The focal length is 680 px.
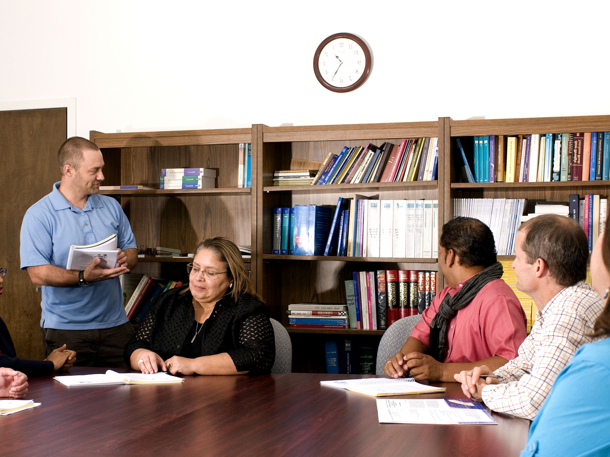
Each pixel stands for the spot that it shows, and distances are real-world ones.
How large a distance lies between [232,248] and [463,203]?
1533mm

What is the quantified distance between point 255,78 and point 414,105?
0.98 meters

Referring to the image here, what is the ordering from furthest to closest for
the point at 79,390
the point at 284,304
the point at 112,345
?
1. the point at 284,304
2. the point at 112,345
3. the point at 79,390

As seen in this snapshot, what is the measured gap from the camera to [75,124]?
4.33 metres

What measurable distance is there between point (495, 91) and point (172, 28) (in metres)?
2.00

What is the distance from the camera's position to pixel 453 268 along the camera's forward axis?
2.59 meters

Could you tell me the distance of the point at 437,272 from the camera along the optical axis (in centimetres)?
370

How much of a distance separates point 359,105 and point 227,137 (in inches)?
31.7

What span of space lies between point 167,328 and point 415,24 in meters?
2.34

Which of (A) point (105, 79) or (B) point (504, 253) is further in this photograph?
(A) point (105, 79)

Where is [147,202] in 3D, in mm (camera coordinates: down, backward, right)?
(-168, -4295, -1012)

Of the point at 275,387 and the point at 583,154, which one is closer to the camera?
the point at 275,387

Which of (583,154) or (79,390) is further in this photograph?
(583,154)

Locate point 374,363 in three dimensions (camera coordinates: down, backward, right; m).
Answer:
(0.78, -3.93, 0.40)

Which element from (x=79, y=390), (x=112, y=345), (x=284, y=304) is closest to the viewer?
(x=79, y=390)

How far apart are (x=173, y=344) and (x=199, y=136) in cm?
161

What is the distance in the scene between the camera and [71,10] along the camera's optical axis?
434 centimetres

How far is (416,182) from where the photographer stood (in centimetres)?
366

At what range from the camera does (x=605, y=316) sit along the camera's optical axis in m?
1.06

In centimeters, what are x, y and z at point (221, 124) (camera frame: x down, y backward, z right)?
(-65, -418, -52)

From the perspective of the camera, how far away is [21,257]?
3.19 m

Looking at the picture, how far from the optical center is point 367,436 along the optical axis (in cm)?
157

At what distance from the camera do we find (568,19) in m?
3.76
